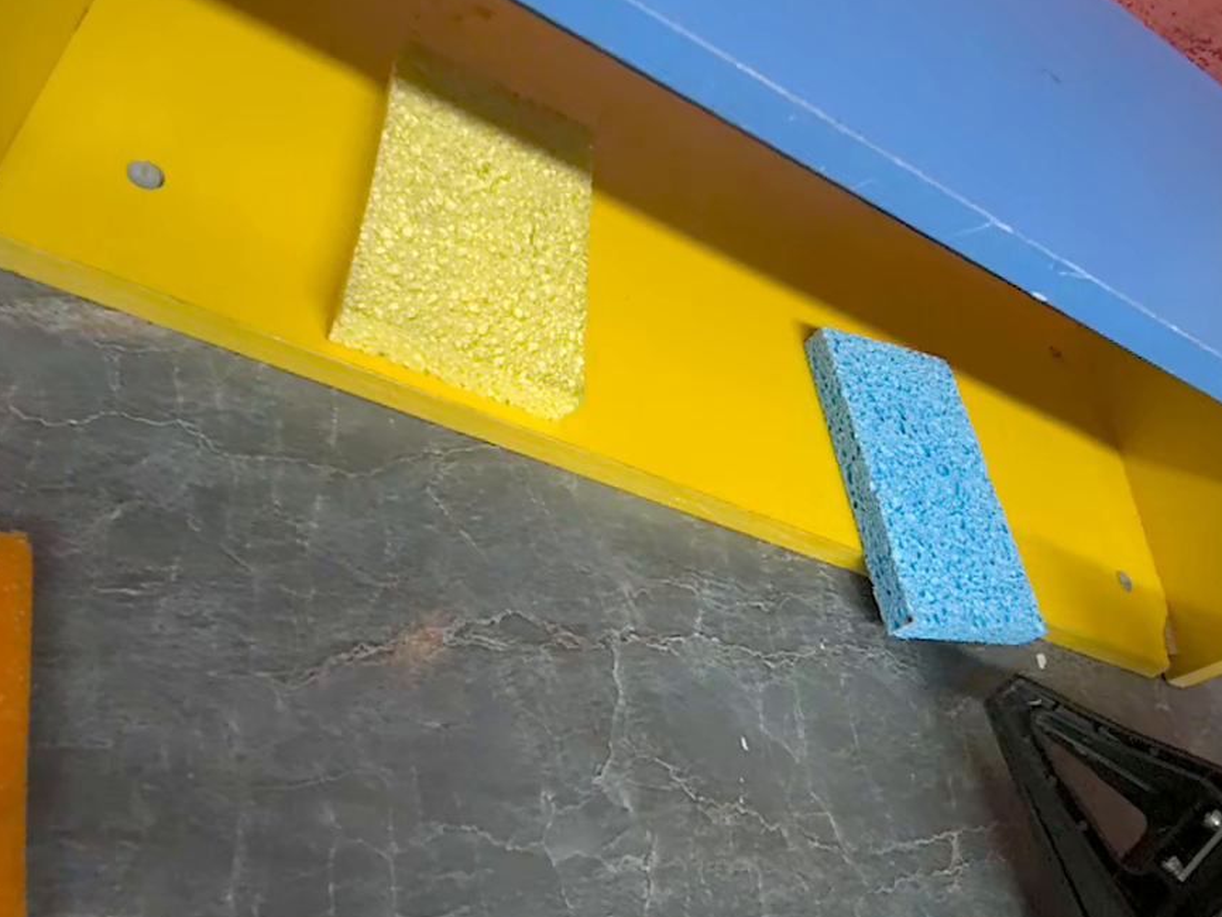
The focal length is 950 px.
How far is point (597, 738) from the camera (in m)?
0.27
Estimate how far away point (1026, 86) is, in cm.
28.9
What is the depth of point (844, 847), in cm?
30.2
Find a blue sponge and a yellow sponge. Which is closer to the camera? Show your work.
Blue sponge: at (943, 555), depth ≈ 35.7 cm
Yellow sponge: at (472, 250), depth ≈ 30.0 cm
Depths: 30.0 < 35.7
Closer to the camera: yellow sponge
